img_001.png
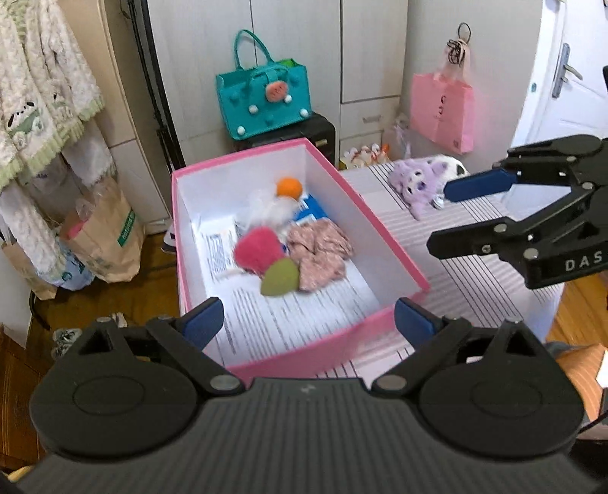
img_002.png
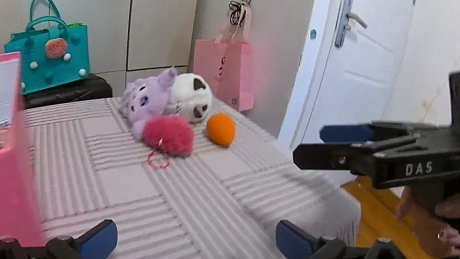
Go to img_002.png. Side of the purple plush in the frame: left.
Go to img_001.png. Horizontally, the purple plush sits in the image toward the right.
